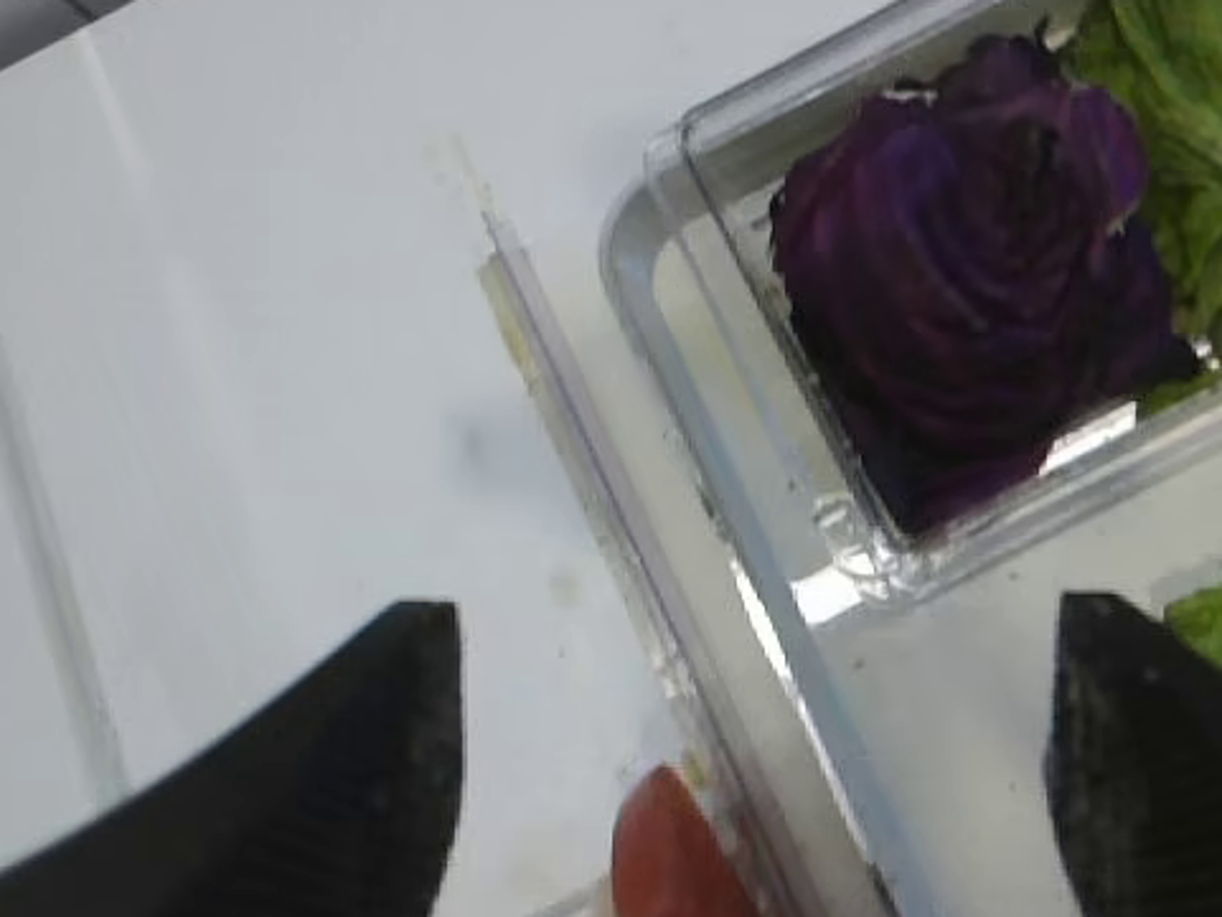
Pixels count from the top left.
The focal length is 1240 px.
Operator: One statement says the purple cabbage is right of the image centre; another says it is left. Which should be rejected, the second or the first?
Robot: the second
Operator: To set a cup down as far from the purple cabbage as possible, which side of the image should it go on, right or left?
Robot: left
